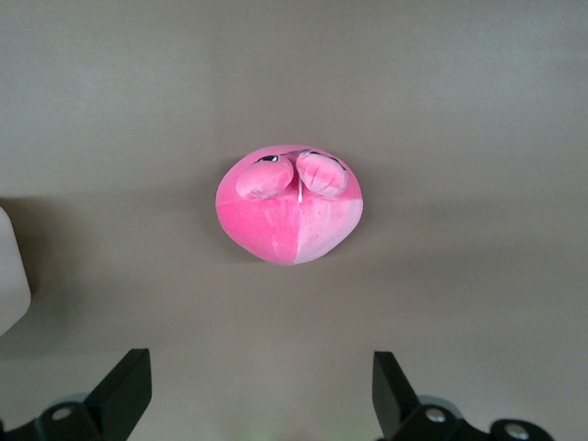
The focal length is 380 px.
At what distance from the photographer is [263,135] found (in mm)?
531

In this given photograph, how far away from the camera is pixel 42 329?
582mm

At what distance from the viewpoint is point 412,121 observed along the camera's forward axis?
1.754ft

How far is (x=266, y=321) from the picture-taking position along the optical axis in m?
0.594

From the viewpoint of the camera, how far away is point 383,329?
1.984 feet

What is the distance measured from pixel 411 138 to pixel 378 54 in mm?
124

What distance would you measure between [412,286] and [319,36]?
1.274 ft

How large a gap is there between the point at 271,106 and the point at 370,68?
14.4cm

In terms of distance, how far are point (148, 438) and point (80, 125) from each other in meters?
0.519

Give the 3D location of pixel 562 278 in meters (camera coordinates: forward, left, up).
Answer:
(0.596, -0.424, -0.092)

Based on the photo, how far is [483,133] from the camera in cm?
54.2

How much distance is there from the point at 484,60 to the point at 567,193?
23.8cm

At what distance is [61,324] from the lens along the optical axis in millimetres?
582

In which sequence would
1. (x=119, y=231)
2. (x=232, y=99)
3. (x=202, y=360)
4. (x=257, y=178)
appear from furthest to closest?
(x=202, y=360), (x=119, y=231), (x=232, y=99), (x=257, y=178)

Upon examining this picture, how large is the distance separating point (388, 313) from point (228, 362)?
0.269 meters

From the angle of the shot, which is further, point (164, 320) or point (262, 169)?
point (164, 320)

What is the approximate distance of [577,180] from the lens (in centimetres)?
56.2

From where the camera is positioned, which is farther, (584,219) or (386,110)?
(584,219)

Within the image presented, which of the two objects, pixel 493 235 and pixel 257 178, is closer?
pixel 257 178

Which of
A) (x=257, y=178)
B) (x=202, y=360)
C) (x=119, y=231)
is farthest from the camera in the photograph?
(x=202, y=360)

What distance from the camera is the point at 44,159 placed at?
20.72 inches

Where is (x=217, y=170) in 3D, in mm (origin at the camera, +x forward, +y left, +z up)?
(539, 109, 71)

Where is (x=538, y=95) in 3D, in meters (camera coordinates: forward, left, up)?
(0.532, -0.345, 0.177)
